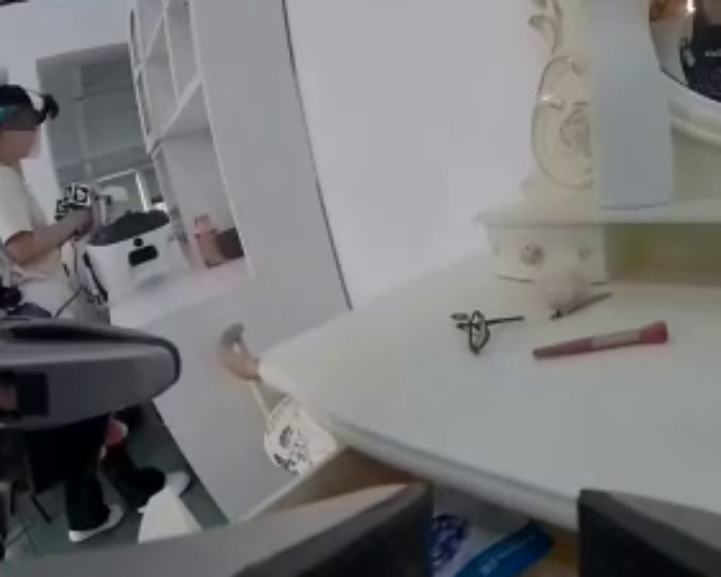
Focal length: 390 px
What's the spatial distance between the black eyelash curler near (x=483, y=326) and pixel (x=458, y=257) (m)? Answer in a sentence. From the black eyelash curler near (x=483, y=326) to pixel (x=458, y=257) it is 0.448 metres.
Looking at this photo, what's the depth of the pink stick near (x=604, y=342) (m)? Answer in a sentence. From the look of it, the pink stick near (x=604, y=342) is 0.264 metres from the camera.
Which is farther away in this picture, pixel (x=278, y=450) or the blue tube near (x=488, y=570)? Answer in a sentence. In terms of distance to the camera, between pixel (x=278, y=450) and the blue tube near (x=488, y=570) the larger belongs to pixel (x=278, y=450).
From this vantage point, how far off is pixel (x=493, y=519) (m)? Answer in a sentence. The depth of pixel (x=493, y=519) is 0.295 metres.
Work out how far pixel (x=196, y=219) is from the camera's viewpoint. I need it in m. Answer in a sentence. From the look of it, pixel (x=196, y=219) is 1.432 metres from the camera.
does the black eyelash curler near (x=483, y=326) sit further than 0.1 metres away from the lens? yes
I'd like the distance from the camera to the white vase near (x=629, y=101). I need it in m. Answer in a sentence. The camera is separated from the white vase near (x=629, y=101) by 0.306 metres.
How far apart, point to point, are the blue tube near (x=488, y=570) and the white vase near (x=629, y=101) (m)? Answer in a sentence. The estimated distance from the white vase near (x=629, y=101) to the blue tube near (x=488, y=570) is 0.458 metres.
